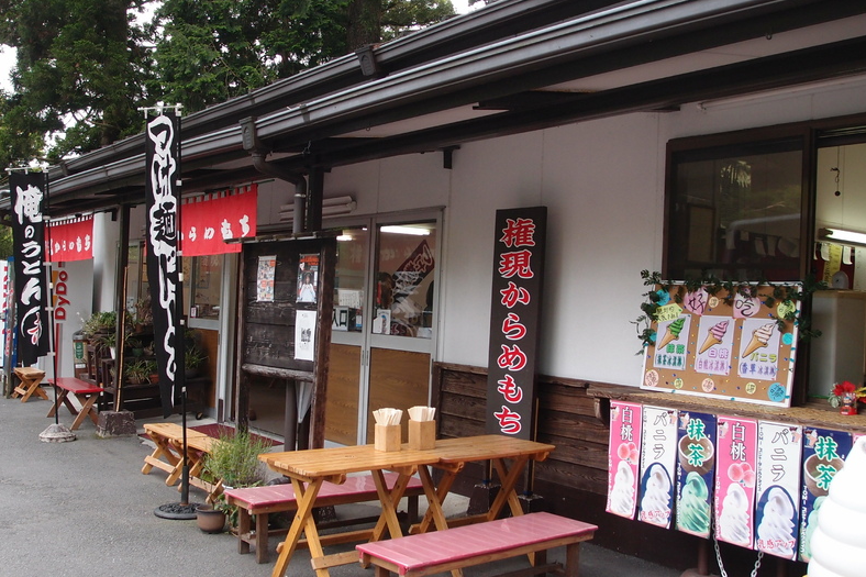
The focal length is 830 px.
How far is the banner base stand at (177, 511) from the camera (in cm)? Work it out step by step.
Edges: (153, 511), (196, 511)
Real size ~ 33.4 cm
Apparent size = 196 - 153 = 43 px
Depth = focal length * real size / apparent size = 830 * 33.4 / 43 = 644.7 cm
